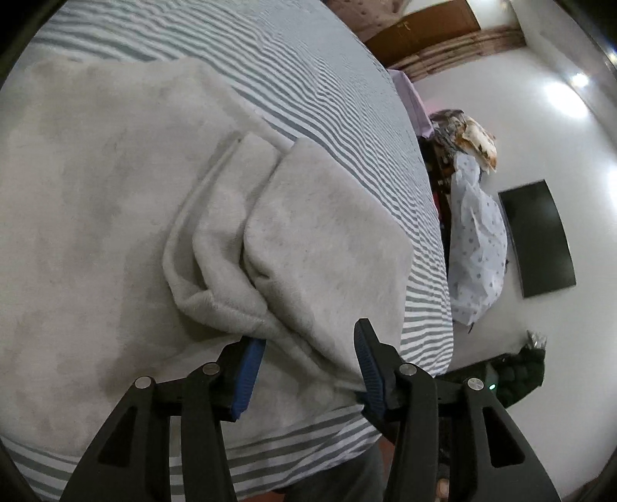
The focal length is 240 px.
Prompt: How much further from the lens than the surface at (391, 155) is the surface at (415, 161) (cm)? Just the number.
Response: 20.9

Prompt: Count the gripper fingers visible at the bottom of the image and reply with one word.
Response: Two

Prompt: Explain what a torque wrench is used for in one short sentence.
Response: A torque wrench is used to tighten a fastener to a specific torque.

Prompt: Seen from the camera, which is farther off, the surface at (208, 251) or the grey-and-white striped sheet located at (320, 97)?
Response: grey-and-white striped sheet located at (320, 97)

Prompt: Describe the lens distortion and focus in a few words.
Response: Strong fisheye distortion, slightly soft focus.

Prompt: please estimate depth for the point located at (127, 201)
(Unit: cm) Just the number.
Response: 10.2

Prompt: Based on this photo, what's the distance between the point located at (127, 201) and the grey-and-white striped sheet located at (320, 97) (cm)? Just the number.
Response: 29.4

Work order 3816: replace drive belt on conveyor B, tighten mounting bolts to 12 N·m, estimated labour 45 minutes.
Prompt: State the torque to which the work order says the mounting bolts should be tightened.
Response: The mounting bolts should be tightened to 12 N·m.

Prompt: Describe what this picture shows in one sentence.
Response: A wide-angle view past two black gripper fingers shows a crumpled grey-beige cloth on a striped sheet, with a white wall and a dark rectangular panel in the background.

